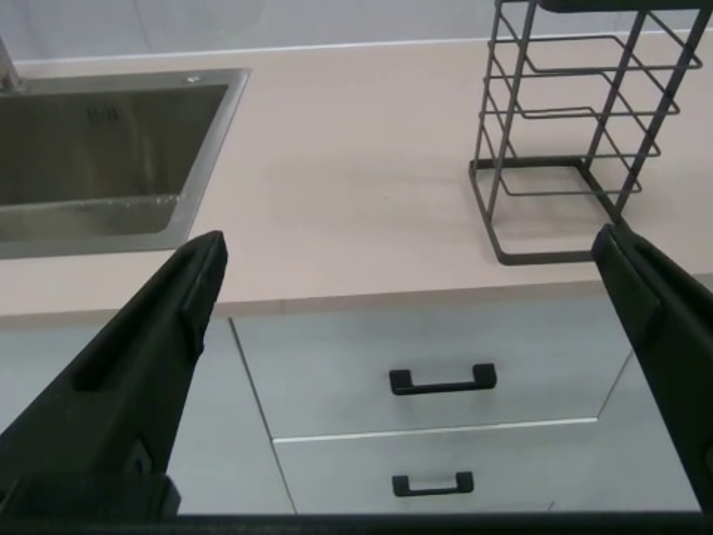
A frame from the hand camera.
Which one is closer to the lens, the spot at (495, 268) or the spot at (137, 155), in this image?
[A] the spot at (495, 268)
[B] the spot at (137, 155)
A
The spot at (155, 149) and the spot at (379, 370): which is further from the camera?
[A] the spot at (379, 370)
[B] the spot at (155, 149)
B
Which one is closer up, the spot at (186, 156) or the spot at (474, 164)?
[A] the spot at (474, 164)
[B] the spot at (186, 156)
A
